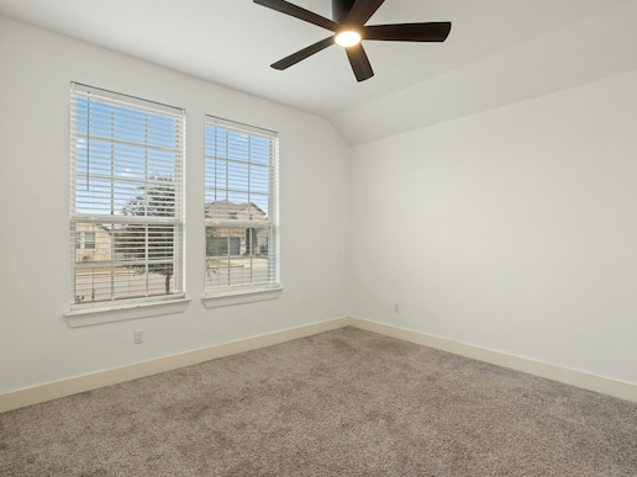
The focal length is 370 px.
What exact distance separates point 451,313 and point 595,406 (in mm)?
1465

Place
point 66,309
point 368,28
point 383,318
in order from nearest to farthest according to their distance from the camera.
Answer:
point 368,28 → point 66,309 → point 383,318

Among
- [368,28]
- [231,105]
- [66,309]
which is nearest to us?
[368,28]

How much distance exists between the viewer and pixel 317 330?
15.3 feet

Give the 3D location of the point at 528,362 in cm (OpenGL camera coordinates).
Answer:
(192, -114, -340)

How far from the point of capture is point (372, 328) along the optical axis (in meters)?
4.76

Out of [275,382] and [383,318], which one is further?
[383,318]

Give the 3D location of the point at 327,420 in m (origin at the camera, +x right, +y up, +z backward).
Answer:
(0.06, -1.22, -2.48)

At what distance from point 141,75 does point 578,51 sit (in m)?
3.54

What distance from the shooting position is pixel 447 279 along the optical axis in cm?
404

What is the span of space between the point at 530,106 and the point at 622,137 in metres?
0.79

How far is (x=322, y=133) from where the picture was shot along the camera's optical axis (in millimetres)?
4745

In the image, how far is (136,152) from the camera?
10.6 ft

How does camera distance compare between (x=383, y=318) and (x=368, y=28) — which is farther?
(x=383, y=318)

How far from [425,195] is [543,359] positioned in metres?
1.99

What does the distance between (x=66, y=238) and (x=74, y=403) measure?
1.23m

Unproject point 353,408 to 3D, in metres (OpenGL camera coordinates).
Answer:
(0.25, -1.22, -2.66)

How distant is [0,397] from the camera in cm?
256

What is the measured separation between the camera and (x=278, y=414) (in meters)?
2.57

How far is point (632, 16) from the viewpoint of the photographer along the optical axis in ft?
8.33

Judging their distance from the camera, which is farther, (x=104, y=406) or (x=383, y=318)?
(x=383, y=318)

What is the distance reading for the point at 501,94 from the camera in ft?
11.4

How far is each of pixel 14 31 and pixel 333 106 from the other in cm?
291
